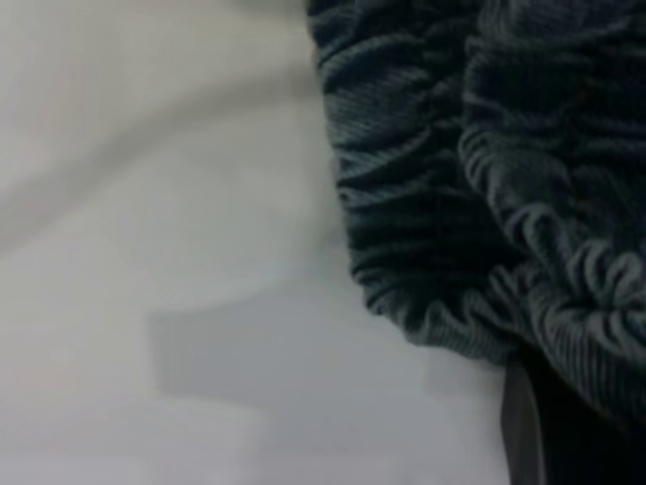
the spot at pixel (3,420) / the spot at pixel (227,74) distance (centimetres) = 9
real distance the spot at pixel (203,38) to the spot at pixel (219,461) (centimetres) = 9
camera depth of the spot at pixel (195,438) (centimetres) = 13
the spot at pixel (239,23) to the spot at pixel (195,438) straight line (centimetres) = 9
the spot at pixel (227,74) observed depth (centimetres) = 12
